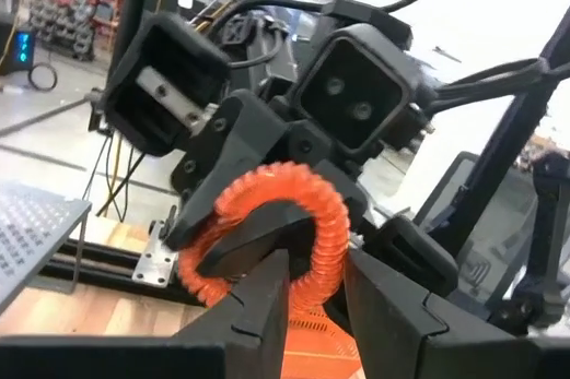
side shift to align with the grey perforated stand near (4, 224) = 284 millimetres left.
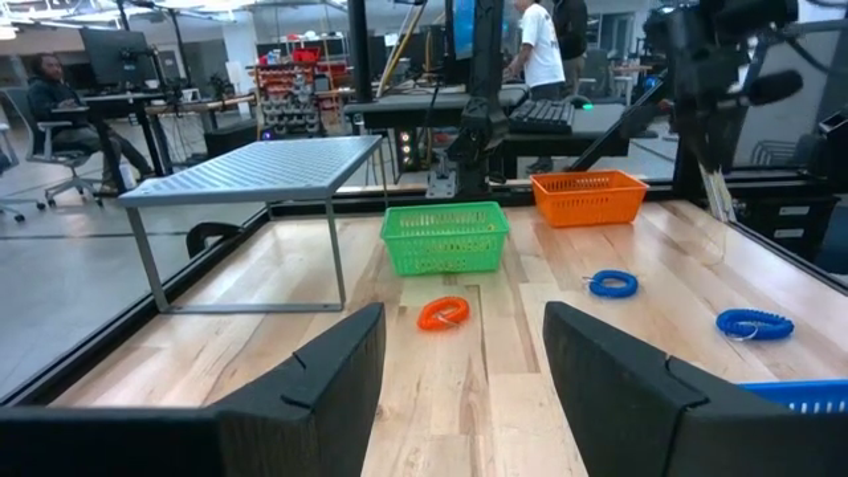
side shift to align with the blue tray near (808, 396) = 200 millimetres right.
